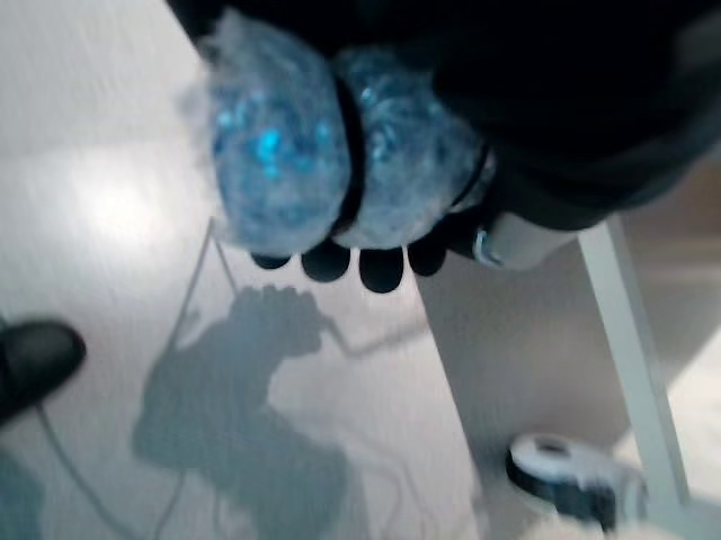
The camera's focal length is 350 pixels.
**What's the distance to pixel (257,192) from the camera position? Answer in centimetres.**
Estimated at 6.8 cm.

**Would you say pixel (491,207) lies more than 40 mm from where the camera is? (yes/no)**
Yes.

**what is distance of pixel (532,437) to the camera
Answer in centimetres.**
49.8 cm from the camera.

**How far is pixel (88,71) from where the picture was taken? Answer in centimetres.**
32.9 cm or so.

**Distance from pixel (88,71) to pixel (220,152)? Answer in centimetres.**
Around 38.7 cm, point to point.

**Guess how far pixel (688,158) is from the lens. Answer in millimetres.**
That's 61 mm.

